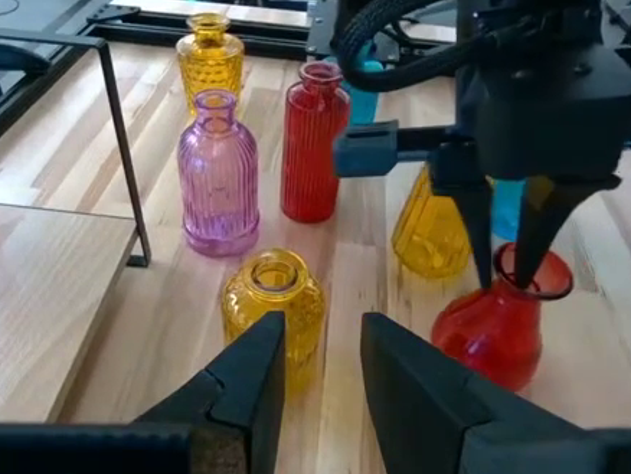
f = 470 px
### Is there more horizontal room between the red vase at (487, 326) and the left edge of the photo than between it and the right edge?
yes

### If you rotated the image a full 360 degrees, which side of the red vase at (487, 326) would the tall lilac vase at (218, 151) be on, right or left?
left

